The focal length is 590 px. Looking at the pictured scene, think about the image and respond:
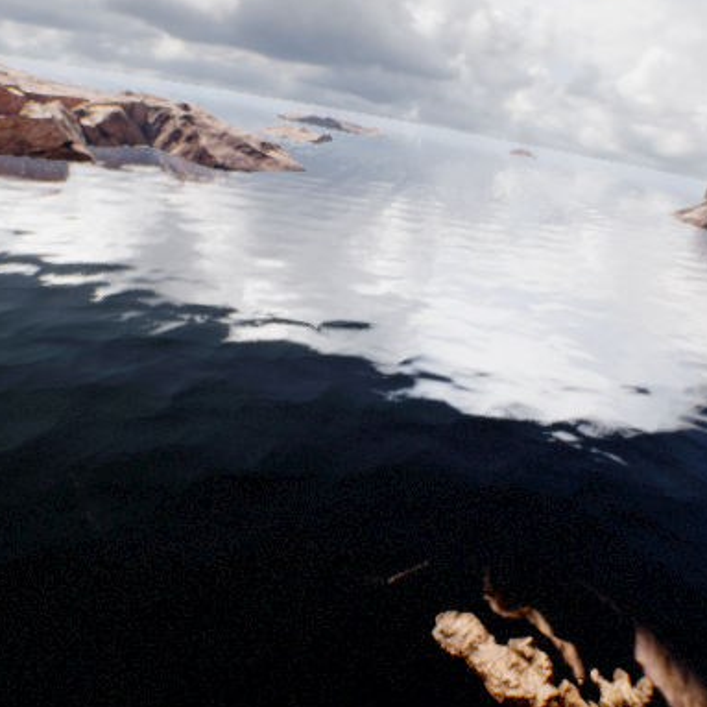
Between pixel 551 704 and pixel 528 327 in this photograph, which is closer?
pixel 551 704

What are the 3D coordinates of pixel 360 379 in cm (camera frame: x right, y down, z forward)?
(68, 220, 4924)

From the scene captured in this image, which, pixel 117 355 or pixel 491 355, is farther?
pixel 491 355

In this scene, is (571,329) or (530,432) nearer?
(530,432)

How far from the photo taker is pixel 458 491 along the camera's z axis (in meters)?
37.0

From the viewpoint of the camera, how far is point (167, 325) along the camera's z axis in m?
52.9

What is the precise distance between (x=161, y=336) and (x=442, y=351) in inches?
1020

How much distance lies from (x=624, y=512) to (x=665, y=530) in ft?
8.18

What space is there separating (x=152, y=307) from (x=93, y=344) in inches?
376

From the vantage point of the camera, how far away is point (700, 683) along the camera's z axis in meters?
26.5

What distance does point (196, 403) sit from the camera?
41.8 meters

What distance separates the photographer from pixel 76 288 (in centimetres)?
5738

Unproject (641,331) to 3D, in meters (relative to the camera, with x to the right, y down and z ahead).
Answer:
(36.04, -2.70, 73.27)

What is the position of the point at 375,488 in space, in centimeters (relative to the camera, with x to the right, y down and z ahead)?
(140, 829, 3603)

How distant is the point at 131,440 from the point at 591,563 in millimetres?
28115

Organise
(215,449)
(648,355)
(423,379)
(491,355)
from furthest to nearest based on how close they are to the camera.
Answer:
(648,355) > (491,355) > (423,379) > (215,449)

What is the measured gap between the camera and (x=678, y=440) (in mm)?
48037

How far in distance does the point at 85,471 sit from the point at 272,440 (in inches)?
444

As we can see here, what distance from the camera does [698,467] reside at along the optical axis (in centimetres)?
4442

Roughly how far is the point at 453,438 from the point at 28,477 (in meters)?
27.1

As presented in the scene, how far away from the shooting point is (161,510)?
3151 cm

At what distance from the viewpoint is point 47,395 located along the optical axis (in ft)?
130

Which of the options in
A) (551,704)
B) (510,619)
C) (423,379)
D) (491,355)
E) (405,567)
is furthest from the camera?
(491,355)
